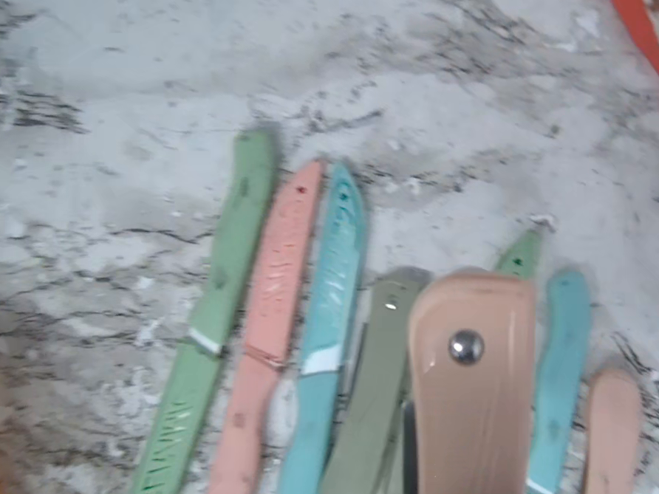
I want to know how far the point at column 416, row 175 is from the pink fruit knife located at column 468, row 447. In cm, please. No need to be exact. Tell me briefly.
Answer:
About 16 cm apart.
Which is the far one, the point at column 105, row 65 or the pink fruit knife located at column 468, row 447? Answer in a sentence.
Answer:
The point at column 105, row 65, it's more distant.
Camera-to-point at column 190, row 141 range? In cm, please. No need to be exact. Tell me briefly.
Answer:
25 cm, roughly.
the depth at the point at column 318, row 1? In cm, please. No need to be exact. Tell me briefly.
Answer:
Approximately 25 cm.
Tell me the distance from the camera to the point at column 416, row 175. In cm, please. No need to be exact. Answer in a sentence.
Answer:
Its depth is about 23 cm.
